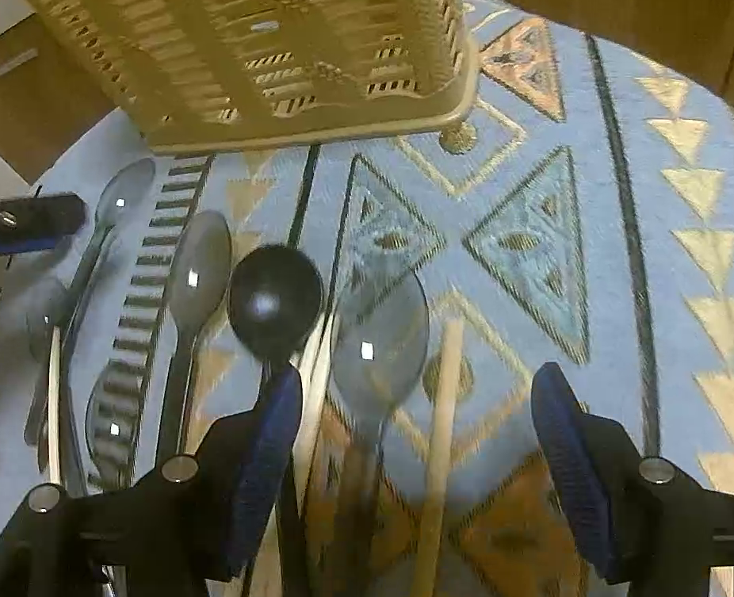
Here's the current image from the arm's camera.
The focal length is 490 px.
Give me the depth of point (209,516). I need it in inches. 2.9 inches
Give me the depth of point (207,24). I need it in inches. 6.4 inches
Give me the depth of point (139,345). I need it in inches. 8.2 inches
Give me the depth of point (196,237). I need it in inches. 8.7 inches
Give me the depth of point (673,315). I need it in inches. 5.6 inches
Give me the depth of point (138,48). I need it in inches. 7.0 inches
